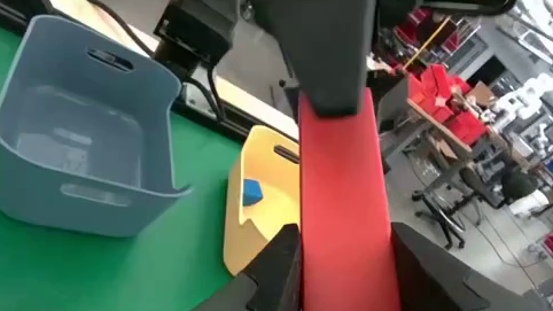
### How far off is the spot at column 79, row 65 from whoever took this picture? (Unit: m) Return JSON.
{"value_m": 0.395}

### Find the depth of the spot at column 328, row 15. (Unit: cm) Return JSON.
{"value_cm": 9.0}

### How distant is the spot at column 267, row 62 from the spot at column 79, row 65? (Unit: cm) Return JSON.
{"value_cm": 308.7}

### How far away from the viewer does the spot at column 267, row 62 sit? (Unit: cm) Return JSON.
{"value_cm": 338.9}

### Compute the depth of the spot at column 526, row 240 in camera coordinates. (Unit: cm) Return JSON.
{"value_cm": 448.0}

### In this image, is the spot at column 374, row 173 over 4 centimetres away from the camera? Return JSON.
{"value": true}

